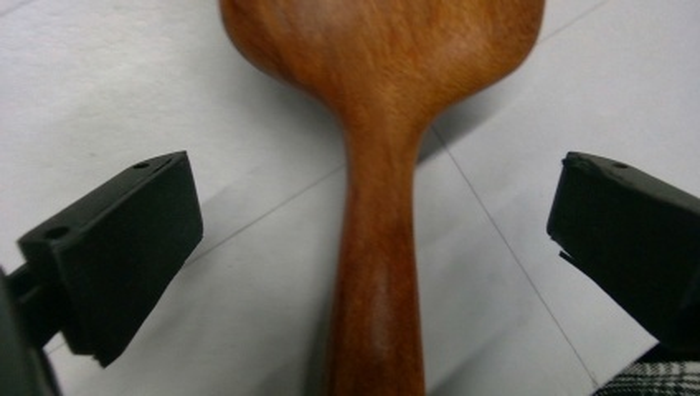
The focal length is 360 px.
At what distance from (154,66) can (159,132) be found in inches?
0.82

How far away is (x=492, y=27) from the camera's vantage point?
7.1cm

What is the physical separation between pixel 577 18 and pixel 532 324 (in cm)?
10.8

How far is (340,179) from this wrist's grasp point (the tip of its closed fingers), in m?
0.01

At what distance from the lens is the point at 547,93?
123 millimetres

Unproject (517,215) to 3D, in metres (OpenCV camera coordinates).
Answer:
(0.056, 0.006, 0.120)

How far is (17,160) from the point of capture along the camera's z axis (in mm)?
105

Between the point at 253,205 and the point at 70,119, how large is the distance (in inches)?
2.39

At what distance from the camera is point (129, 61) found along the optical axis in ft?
0.36

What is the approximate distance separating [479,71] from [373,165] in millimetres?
29

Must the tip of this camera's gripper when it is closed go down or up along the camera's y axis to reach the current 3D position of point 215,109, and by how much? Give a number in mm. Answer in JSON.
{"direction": "up", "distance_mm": 23}

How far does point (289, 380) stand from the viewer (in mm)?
109

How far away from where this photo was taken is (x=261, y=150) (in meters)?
0.11

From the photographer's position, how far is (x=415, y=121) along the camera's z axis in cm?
7.3

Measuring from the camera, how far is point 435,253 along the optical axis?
4.58 inches

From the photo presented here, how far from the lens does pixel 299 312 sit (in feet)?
0.36

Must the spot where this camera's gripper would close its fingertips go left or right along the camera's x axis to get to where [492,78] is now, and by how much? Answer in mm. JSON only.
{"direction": "right", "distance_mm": 25}

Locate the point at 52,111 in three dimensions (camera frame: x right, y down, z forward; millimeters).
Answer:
(-90, -26, 107)

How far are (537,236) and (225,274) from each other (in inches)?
4.03

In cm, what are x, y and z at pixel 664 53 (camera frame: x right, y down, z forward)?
(11.3, -5.2, 12.8)

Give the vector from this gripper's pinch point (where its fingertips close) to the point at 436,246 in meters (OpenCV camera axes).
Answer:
(0.023, 0.020, 0.009)

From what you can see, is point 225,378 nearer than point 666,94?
Yes

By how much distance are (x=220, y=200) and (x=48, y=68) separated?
65mm
